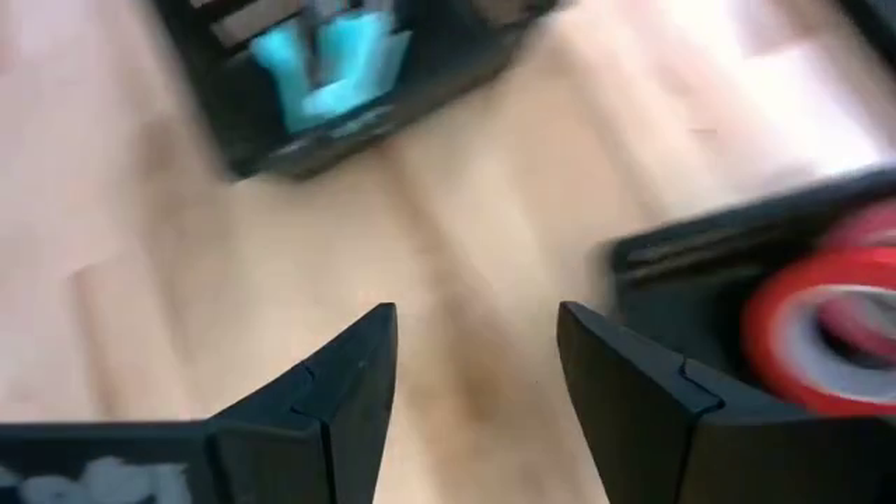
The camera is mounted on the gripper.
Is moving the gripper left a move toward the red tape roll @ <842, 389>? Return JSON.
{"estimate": false}
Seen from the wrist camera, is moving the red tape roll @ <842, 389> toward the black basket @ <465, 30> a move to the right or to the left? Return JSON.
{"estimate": "left"}
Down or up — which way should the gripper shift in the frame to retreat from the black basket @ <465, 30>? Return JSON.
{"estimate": "down"}
